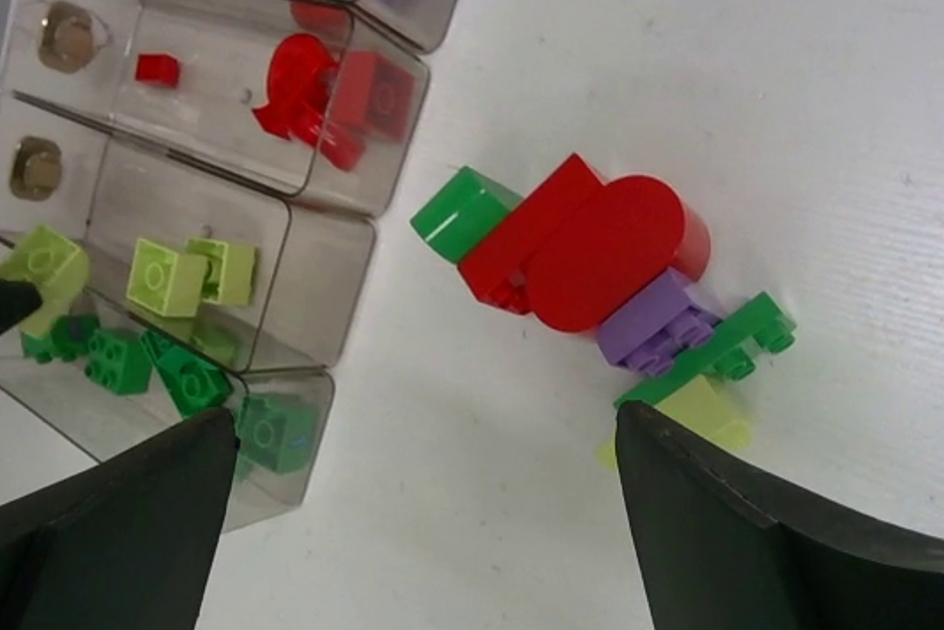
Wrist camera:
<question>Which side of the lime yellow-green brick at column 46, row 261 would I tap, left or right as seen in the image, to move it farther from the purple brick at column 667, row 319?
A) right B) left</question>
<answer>A) right</answer>
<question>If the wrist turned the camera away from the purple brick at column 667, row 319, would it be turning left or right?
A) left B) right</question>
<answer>A) left</answer>
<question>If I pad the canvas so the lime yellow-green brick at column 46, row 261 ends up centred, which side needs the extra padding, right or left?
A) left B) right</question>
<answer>A) left</answer>
